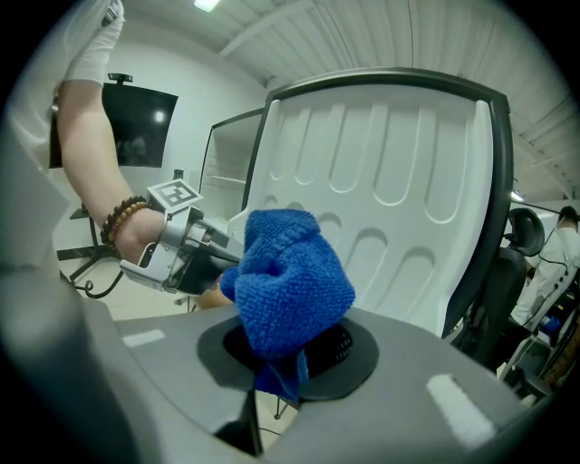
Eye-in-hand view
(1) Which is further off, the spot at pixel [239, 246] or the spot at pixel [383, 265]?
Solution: the spot at pixel [239, 246]
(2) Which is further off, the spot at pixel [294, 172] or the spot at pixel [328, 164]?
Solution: the spot at pixel [294, 172]
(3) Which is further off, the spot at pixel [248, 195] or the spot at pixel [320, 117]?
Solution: the spot at pixel [248, 195]
